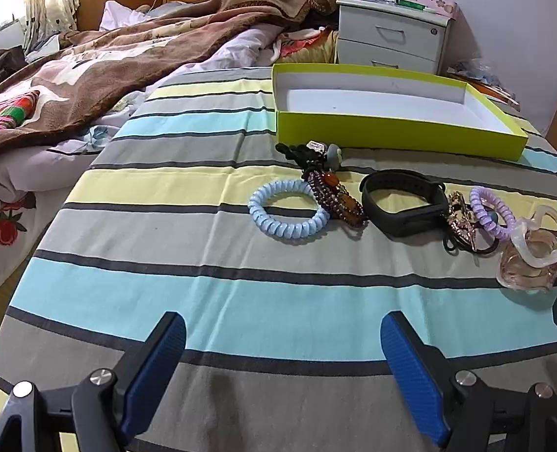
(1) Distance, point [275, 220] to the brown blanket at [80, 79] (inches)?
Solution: I'd say 30.4 inches.
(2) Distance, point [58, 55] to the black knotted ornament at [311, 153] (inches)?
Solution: I'd say 74.6 inches.
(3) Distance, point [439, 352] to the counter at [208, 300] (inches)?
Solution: I'd say 4.6 inches.
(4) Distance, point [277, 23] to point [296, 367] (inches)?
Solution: I'd say 41.8 inches.
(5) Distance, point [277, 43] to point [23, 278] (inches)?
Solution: I'd say 38.3 inches.
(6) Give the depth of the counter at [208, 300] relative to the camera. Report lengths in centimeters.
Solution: Looks like 15.7 centimeters.
